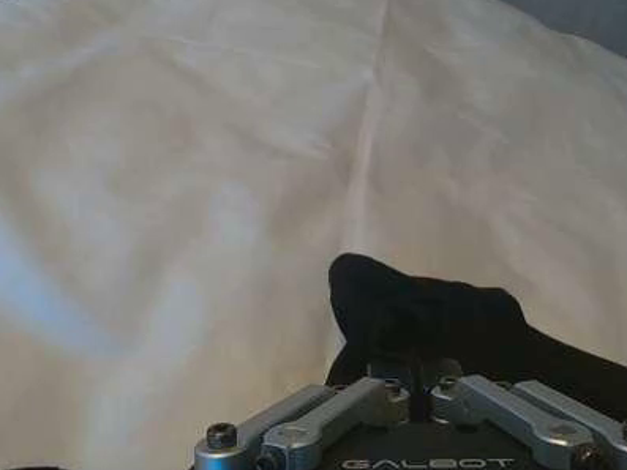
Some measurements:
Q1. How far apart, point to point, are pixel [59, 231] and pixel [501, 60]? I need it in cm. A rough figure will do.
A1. Looks like 61 cm.

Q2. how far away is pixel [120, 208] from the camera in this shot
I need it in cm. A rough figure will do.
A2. It's about 29 cm away.

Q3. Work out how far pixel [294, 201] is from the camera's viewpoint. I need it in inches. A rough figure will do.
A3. I'd say 13 in.

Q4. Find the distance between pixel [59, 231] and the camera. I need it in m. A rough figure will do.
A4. 0.26 m, roughly.

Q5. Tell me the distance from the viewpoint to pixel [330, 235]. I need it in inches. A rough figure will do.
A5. 12 in.

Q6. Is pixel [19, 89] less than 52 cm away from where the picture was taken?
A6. yes

